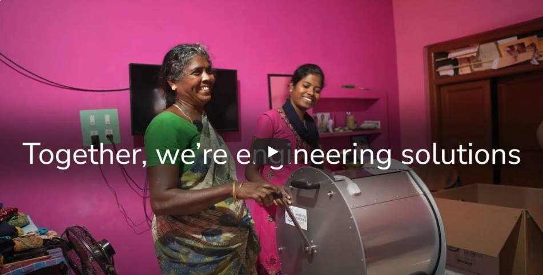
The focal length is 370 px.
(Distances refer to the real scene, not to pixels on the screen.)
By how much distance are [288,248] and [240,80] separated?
166 cm

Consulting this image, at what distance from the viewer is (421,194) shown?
153 centimetres

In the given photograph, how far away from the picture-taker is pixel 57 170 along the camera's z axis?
2.27 meters

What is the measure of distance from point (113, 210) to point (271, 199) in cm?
176

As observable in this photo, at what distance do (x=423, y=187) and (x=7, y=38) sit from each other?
238 cm

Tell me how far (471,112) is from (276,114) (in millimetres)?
2601

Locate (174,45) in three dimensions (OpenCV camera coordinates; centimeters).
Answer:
(-70, -66, 264)

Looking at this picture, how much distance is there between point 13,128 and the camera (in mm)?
2146

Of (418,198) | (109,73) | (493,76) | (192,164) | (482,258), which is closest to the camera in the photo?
(192,164)

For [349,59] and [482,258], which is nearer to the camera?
[482,258]

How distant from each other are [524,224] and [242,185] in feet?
5.66

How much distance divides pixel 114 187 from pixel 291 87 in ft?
4.40

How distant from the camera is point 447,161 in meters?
3.89

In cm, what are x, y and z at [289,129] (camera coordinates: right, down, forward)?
(10, -4, 200)

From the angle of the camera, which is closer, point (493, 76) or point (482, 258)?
point (482, 258)

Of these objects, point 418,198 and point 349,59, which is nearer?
point 418,198

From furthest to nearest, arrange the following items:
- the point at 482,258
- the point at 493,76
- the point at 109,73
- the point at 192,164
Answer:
the point at 493,76
the point at 109,73
the point at 482,258
the point at 192,164

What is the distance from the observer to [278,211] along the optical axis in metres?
1.72

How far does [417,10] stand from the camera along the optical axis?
13.1 ft

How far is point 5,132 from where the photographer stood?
2.13 meters

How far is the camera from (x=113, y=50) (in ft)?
7.97

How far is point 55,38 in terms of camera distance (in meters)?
2.26

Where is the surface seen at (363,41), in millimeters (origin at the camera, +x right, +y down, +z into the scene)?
(994, -1027, 3947)
